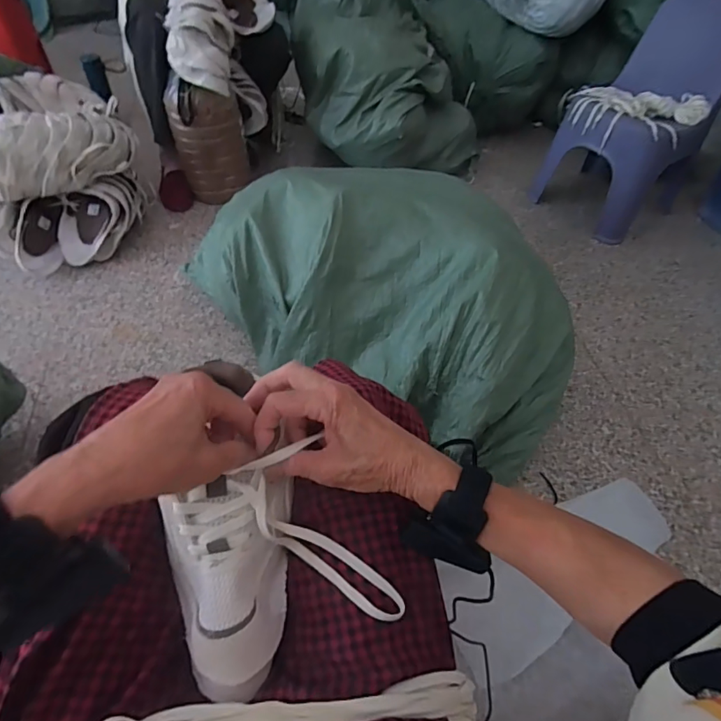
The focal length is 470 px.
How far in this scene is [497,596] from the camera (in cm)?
71.3

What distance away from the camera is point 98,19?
2.225 m

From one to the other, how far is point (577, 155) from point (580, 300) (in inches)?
29.03

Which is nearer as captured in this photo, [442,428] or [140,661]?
[140,661]

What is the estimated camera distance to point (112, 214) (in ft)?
4.002

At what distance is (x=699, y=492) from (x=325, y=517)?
0.852m

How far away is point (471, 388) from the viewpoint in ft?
2.551

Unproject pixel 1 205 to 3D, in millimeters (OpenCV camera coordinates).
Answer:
(-839, -364, 1133)

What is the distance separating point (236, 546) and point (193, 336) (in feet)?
2.635

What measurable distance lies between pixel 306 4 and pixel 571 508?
5.043ft

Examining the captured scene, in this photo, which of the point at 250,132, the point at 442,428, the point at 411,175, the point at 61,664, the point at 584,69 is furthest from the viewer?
the point at 584,69

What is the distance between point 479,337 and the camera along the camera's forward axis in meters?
0.784

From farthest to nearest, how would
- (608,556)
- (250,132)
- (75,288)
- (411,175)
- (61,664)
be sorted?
(250,132), (75,288), (411,175), (61,664), (608,556)

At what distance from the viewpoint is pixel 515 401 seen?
2.680 feet

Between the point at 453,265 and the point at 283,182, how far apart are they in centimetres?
36.7

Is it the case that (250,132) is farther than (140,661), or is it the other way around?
(250,132)

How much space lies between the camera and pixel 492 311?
0.789 meters

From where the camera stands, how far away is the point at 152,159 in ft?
4.994

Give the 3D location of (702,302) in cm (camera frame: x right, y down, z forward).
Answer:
(93.9, -15.9, 123.0)

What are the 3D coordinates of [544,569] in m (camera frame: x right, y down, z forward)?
(0.126, 0.142, 0.311)

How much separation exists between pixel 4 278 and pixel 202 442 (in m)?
1.184

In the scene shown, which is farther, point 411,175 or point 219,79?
point 219,79

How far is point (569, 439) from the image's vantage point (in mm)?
949
